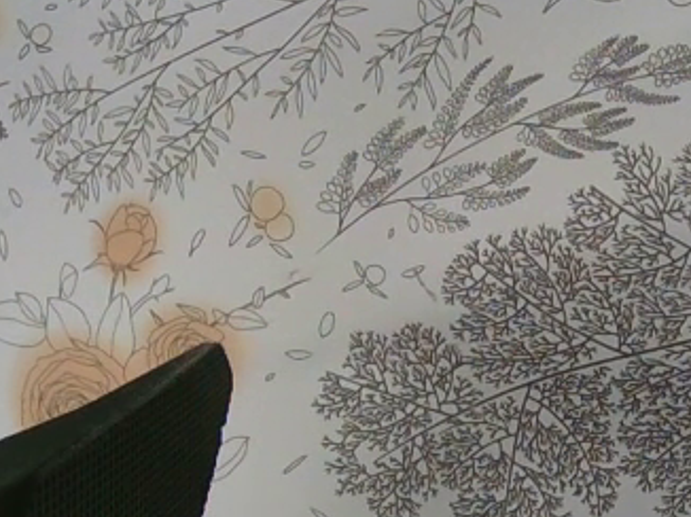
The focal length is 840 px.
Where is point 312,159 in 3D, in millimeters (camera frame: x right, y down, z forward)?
(-8, -27, 232)

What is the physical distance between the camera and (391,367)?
0.229m

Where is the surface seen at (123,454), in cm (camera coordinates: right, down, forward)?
(-2.8, 2.5, 11.0)

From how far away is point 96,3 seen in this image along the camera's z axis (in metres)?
0.250

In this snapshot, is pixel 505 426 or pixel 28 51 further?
pixel 28 51

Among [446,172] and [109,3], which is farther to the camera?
[109,3]

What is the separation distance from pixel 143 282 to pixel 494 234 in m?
0.105

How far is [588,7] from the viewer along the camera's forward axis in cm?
20.3

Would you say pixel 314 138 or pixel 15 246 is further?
pixel 15 246

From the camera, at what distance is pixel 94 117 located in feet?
0.832

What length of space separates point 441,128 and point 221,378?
0.327ft

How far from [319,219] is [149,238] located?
0.052 m

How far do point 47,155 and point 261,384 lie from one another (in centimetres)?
9.3

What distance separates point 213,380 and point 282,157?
4.01 inches

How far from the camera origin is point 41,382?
0.878ft

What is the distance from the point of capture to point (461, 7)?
214 millimetres

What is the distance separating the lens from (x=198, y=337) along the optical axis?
0.248 m

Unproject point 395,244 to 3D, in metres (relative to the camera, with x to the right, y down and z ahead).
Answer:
(0.014, -0.004, 0.226)

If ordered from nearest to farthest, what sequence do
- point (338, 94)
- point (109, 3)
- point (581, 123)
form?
point (581, 123), point (338, 94), point (109, 3)

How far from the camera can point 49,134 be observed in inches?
10.20

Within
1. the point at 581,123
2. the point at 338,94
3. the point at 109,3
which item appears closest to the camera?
the point at 581,123

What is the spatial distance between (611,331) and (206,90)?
13.0 cm

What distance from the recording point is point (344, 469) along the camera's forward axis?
23.7 cm
